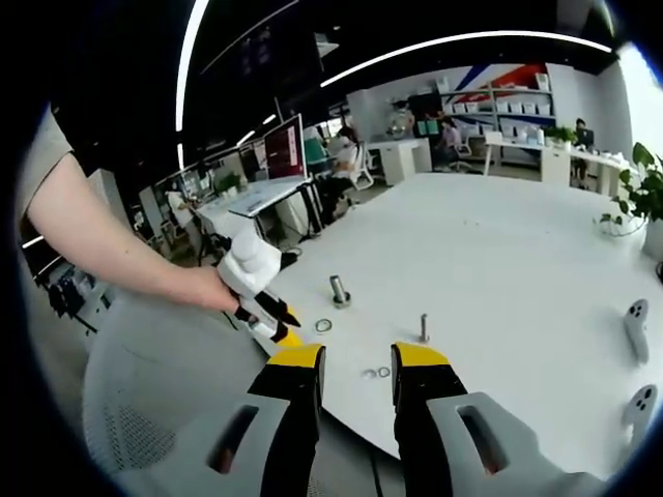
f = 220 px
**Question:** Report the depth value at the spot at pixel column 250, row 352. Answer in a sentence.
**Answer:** The camera is 34.5cm from the spot at pixel column 250, row 352.

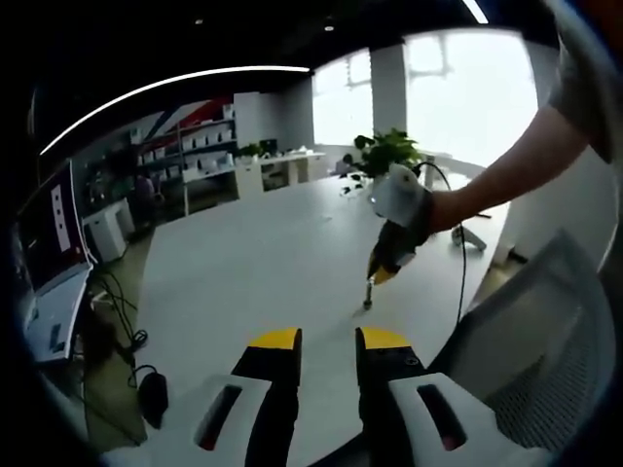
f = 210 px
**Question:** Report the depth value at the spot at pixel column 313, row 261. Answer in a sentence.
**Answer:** The camera is 55.2cm from the spot at pixel column 313, row 261.

